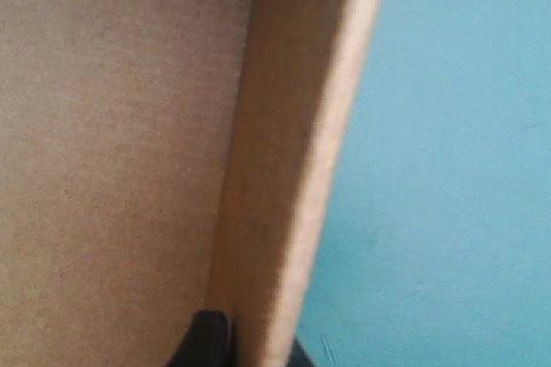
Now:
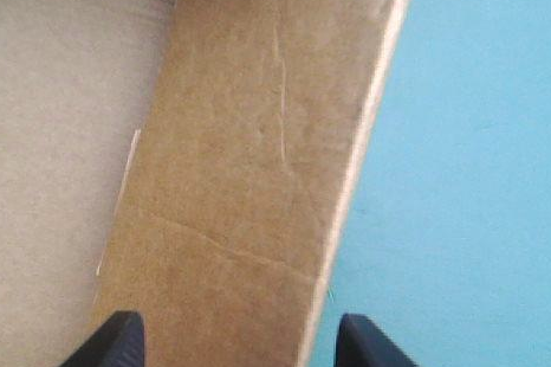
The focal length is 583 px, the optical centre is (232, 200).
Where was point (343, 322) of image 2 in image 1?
on the gripper
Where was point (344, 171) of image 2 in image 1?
moved
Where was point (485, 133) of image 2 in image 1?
[533, 133]
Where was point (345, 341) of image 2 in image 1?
on the gripper
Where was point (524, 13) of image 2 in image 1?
out of view
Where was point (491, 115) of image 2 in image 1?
[542, 108]
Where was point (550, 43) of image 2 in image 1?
out of view
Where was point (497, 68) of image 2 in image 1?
out of view
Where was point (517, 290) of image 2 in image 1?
out of view
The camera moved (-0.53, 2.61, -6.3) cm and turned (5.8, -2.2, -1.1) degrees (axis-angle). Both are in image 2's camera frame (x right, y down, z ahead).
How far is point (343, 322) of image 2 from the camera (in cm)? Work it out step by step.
Match in image 1: it moves with the camera, so can't triangulate
Estimated depth ≈ 11.5 cm
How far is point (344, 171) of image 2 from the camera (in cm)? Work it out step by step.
Match in image 1: it moved, so can't triangulate
Estimated depth ≈ 11.7 cm
